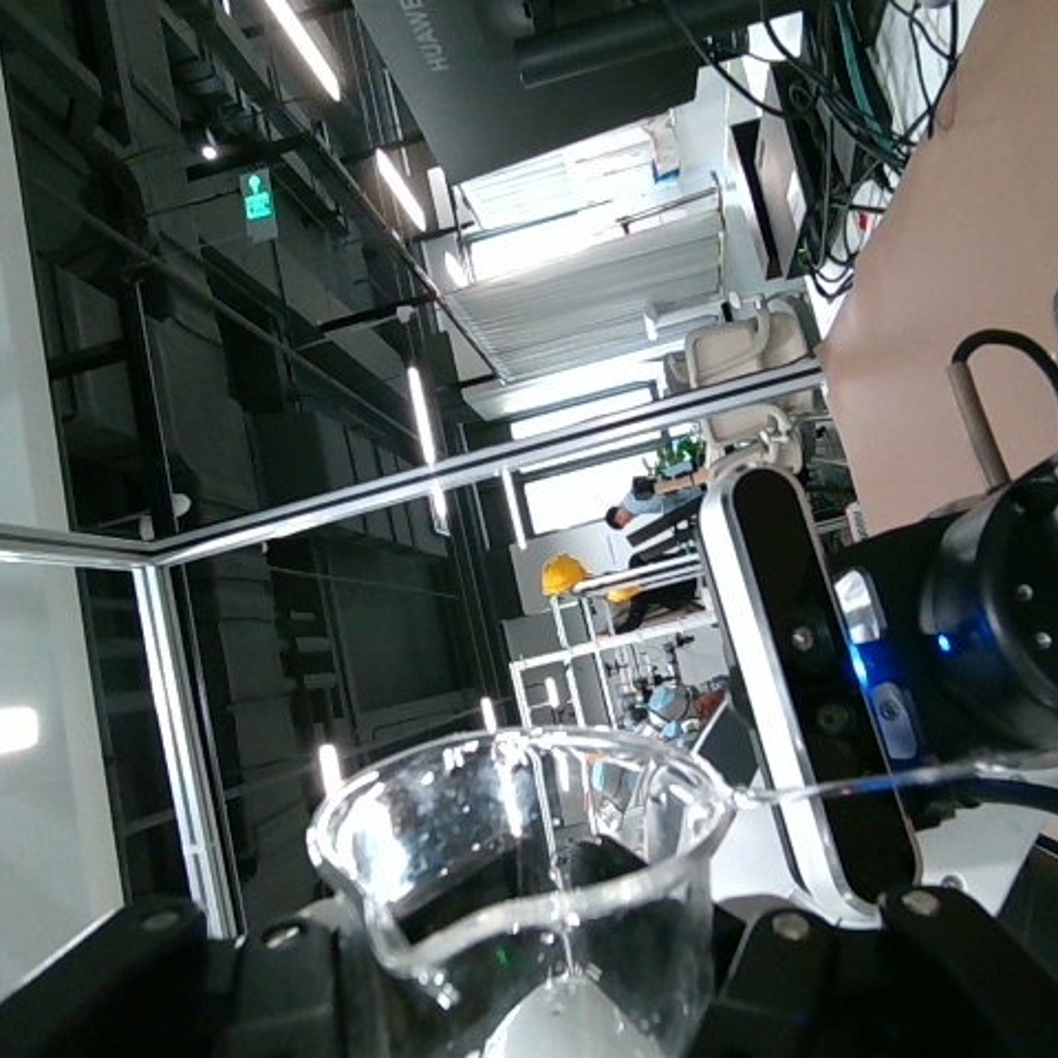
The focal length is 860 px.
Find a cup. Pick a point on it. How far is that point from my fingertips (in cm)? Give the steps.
Where the fingertips would meet: pixel (561, 842), depth ≈ 16.4 cm
Cup: pixel (521, 871), depth ≈ 13.1 cm
Ahead = object depth − fingertip depth = 13.1 − 16.4 = -3.3 cm
Right of the fingertips ≈ -0.4 cm
Down from the fingertips ≈ -0.7 cm
Distance = √(ahead² + right² + down²) = √((-3.3)² + (-0.4)² + (-0.7)²) = 3.4 cm
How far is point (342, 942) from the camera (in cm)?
10.5
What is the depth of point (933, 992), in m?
0.093
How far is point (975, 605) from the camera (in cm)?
19.2
